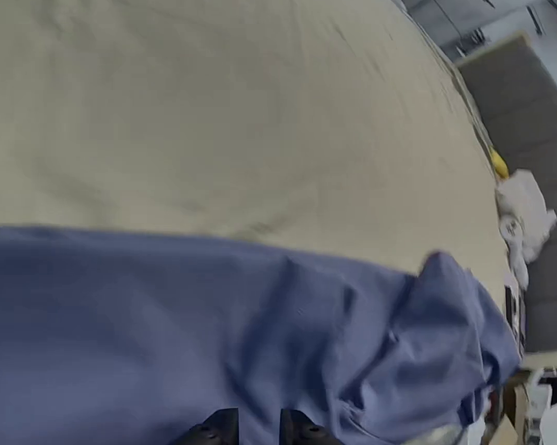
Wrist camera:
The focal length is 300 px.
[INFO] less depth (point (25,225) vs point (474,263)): Point (25,225)
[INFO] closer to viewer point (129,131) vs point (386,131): Point (129,131)
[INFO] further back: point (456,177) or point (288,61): Point (456,177)
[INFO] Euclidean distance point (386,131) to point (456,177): 0.209m
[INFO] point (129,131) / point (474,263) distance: 0.449m
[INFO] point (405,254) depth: 0.248m
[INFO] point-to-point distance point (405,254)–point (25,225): 0.269m
